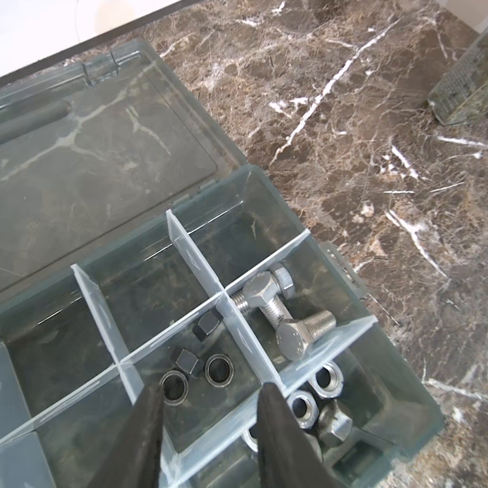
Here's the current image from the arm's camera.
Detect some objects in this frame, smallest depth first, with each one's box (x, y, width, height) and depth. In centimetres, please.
- silver hex nut: [318, 400, 35, 47], 19.3 cm
- silver hex bolt: [276, 310, 60, 51], 20.0 cm
- silver hex bolt: [232, 271, 62, 58], 20.3 cm
- metal ring washer: [287, 390, 32, 40], 20.3 cm
- black square nut: [172, 347, 32, 29], 20.5 cm
- metal ring washer: [309, 361, 35, 38], 21.1 cm
- black square nut: [192, 310, 29, 32], 21.3 cm

